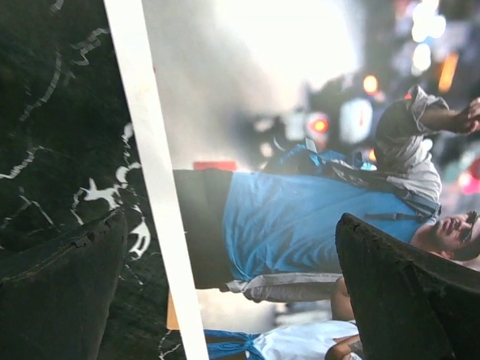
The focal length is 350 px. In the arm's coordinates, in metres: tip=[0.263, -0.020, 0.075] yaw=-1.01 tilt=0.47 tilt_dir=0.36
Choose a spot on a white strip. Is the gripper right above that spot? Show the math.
White strip: pixel (122, 0)
Going straight down, the gripper lands at: (221, 168)
Gap right in the image ≈ -0.046 m
Gap up in the image ≈ 0.085 m
Image right, in the arm's axes = (cos(yaw), sin(yaw)) = (cos(-1.01), sin(-1.01)) = (0.532, -0.847)
Image up, in the arm's axes = (-sin(yaw), cos(yaw)) = (0.847, 0.532)
Move = gap right · image right + gap up · image up = -0.046 · (0.532, -0.847) + 0.085 · (0.847, 0.532) = (0.048, 0.084) m
Goal = tip + move = (0.263, -0.020) + (0.048, 0.084) = (0.311, 0.064) m
Length of the move = √(0.048² + 0.084²) = 0.097 m
Lined up (within 0.02 m)? 0.097 ≥ 0.02, so no
